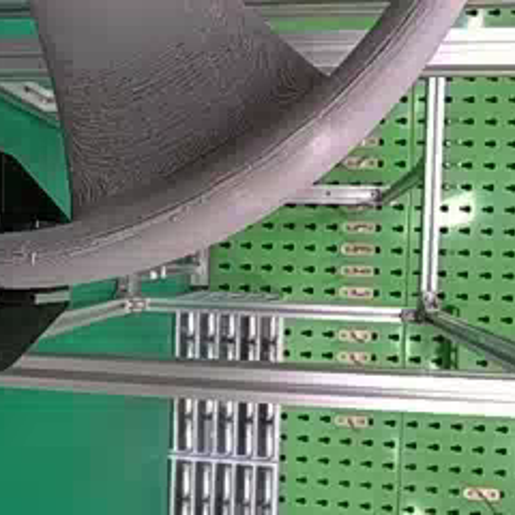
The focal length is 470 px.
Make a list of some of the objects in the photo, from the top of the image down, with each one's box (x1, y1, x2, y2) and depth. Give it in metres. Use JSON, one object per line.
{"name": "aluminum profile frame", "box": [421, 77, 446, 296], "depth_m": 0.616}
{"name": "metal rack", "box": [170, 311, 283, 515], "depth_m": 0.946}

